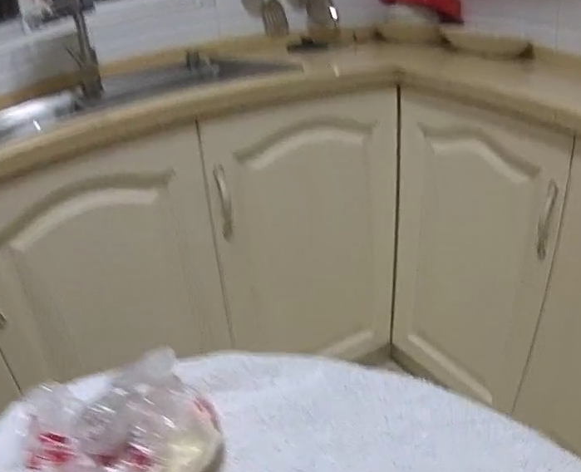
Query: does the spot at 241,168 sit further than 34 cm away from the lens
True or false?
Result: true
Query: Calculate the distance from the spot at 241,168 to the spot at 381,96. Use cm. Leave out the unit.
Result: 29.9
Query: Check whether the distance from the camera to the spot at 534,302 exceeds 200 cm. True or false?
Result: false
